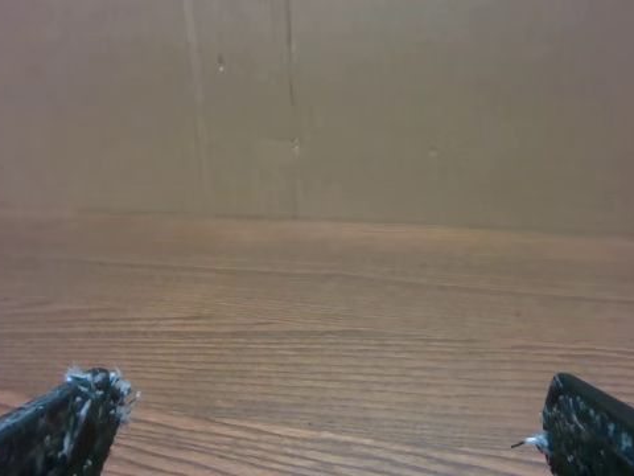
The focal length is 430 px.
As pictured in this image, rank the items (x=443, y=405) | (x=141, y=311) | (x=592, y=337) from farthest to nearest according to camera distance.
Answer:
(x=141, y=311), (x=592, y=337), (x=443, y=405)

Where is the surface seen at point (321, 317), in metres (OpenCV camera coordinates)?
(0.005, 0.081, 0.435)

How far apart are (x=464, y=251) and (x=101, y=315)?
0.43 m

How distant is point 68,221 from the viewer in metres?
0.70

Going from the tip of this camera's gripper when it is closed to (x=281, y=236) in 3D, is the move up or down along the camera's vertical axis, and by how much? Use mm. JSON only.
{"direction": "up", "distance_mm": 37}

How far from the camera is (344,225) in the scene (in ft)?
2.10

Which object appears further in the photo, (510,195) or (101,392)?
(510,195)

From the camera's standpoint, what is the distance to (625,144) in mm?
533

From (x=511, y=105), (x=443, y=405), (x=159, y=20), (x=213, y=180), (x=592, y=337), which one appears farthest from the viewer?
(x=213, y=180)

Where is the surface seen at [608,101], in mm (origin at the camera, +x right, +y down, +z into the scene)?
(368, -173, 518)

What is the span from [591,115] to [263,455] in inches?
21.48

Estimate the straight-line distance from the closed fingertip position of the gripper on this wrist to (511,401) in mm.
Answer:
289

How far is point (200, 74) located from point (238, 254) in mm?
260

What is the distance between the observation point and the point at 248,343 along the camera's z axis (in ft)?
1.33

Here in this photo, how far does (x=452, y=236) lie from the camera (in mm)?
594

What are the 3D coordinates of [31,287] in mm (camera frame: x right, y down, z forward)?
(-334, 58, 515)

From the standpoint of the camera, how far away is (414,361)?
0.37 metres

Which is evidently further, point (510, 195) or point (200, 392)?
point (510, 195)

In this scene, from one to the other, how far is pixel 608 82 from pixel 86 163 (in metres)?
0.76

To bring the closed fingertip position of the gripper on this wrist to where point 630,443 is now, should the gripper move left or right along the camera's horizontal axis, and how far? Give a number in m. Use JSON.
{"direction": "right", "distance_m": 0.046}

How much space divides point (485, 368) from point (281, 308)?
0.21m

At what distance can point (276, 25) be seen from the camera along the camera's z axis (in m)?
0.56

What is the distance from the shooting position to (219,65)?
0.59 metres

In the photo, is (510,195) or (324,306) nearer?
(324,306)

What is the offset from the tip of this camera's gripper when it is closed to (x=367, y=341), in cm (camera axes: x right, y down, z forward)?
(4.3, 6.3, 30.5)

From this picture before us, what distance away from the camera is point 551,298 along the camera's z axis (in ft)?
1.47

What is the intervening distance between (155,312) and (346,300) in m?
0.20
